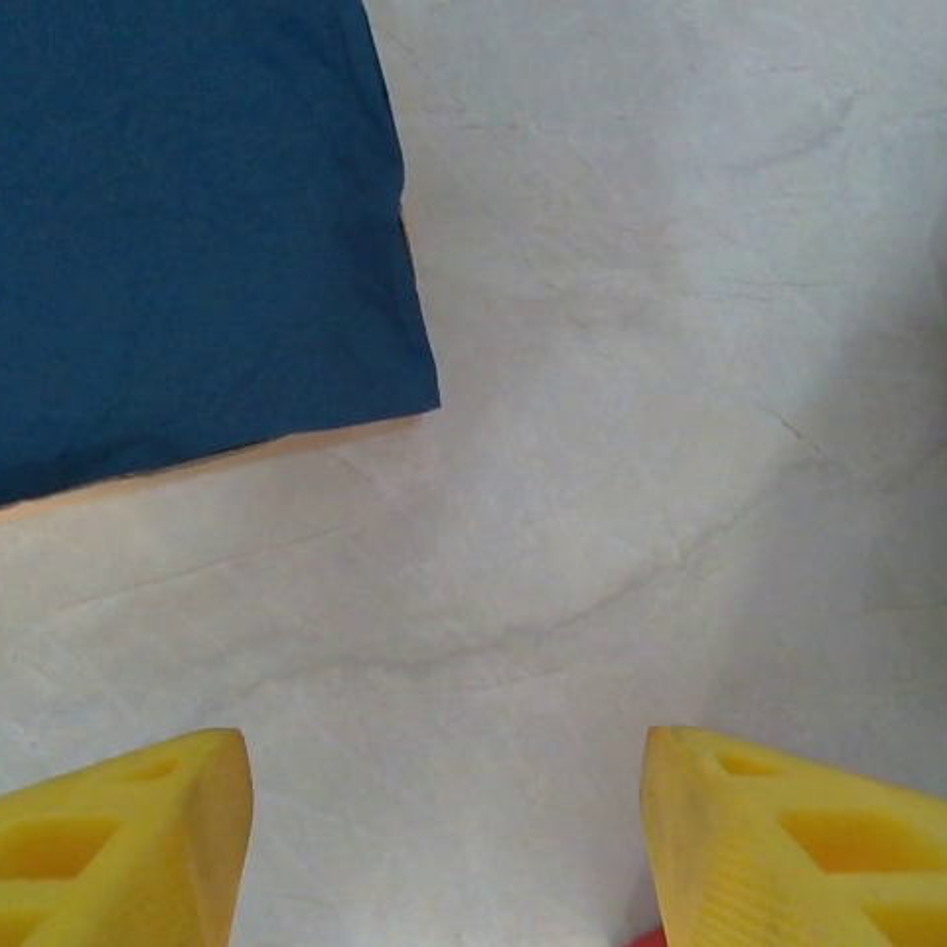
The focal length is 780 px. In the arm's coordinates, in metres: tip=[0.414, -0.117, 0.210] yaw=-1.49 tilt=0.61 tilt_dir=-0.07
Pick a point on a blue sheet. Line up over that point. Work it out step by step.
Blue sheet: at (93, 237)
Spot straight below the gripper: (386, 651)
Offset right in the picture ≈ -0.097 m
Offset up in the picture ≈ 0.133 m
Picture right, in the arm's axes = (cos(yaw), sin(yaw)) = (cos(-1.49), sin(-1.49)) = (0.081, -0.997)
Picture up, in the arm's axes = (-sin(yaw), cos(yaw)) = (0.997, 0.081)
Move = offset right · picture right + offset up · picture up = -0.097 · (0.081, -0.997) + 0.133 · (0.997, 0.081) = (0.125, 0.107) m
Goal = tip + move = (0.414, -0.117) + (0.125, 0.107) = (0.539, -0.010) m
Length of the move = √(0.125² + 0.107²) = 0.165 m
Lined up before moving (within 0.02 m)? 0.165 ≥ 0.02, so no
